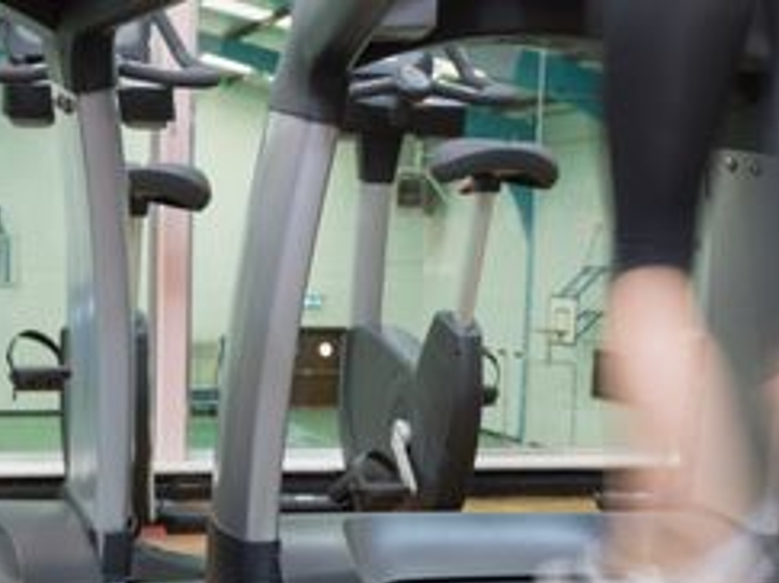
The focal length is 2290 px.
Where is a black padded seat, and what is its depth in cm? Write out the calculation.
Location: (495, 164)
Opposite edges: (431, 161), (556, 168)
Apparent span = sqrt((556 - 431)^2 + (168 - 161)^2) = 125 px
Real span: about 27.0 cm
Distance = focal length * real span / apparent span = 2290 * 27.0 / 125 = 494.6 cm
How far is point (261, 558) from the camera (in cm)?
373.5
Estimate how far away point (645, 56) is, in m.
2.686
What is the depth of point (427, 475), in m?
4.576
